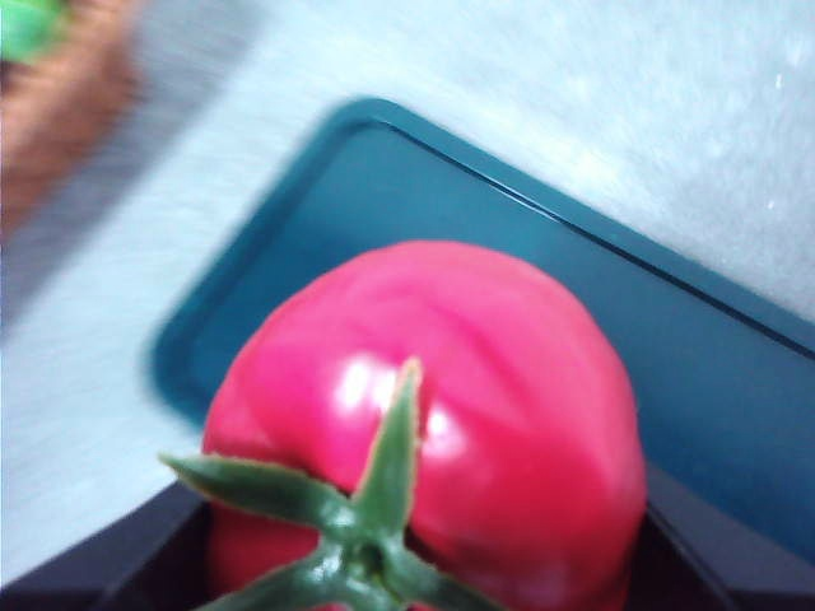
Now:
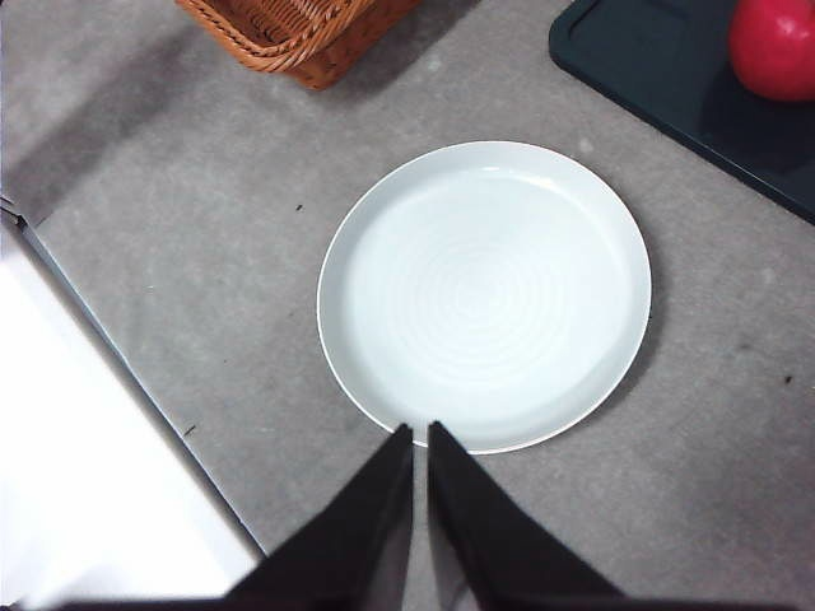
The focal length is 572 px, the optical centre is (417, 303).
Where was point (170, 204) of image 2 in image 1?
out of view
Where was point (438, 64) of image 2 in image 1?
out of view
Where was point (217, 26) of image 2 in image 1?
out of view
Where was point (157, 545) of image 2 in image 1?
out of view
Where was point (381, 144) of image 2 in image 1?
out of view
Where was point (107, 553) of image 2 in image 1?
out of view
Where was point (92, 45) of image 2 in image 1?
out of view
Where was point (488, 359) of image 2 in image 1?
out of view
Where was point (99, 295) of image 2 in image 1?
out of view
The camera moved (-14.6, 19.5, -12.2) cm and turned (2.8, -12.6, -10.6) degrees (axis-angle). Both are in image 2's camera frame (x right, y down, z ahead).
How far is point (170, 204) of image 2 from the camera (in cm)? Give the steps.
In image 1: out of view, so can't triangulate
Depth ~ 41.4 cm
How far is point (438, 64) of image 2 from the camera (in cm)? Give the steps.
In image 1: out of view, so can't triangulate
Depth ~ 39.8 cm
